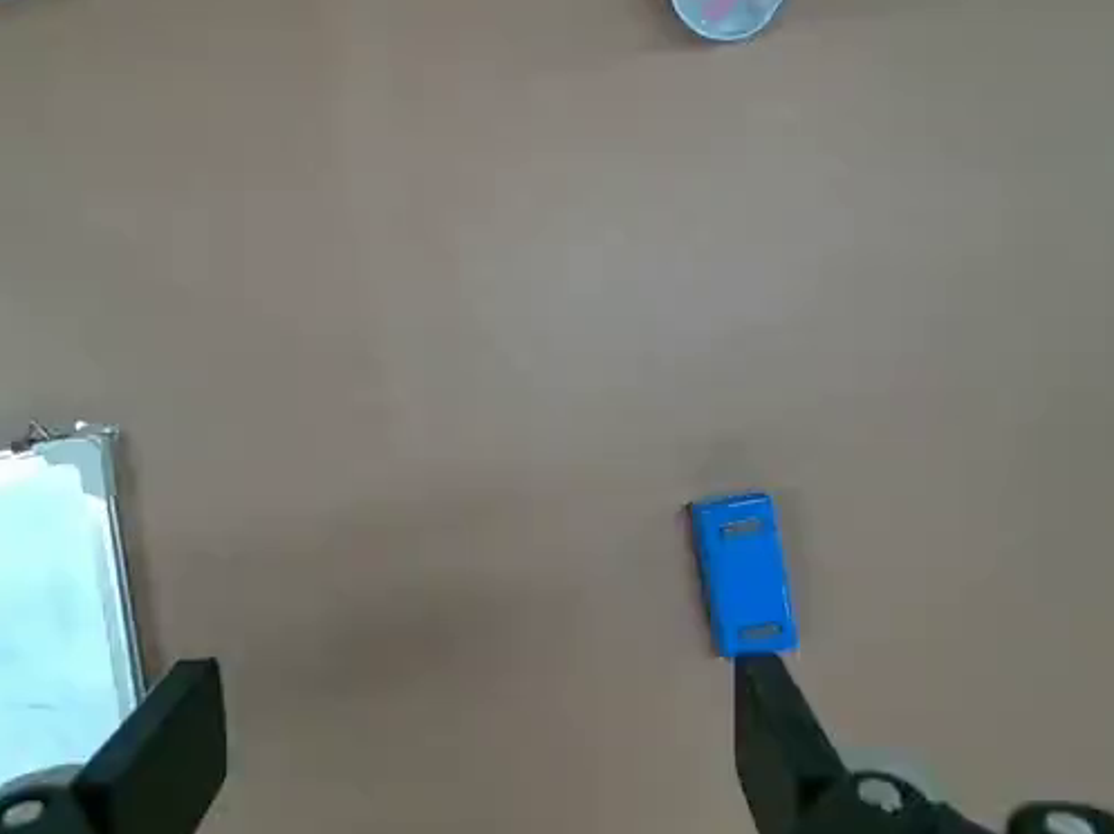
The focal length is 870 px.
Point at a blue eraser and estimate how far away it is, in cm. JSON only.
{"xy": [738, 541], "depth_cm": 59.1}
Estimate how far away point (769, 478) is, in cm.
62.5
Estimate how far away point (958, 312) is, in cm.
62.9
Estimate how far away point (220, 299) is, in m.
0.625
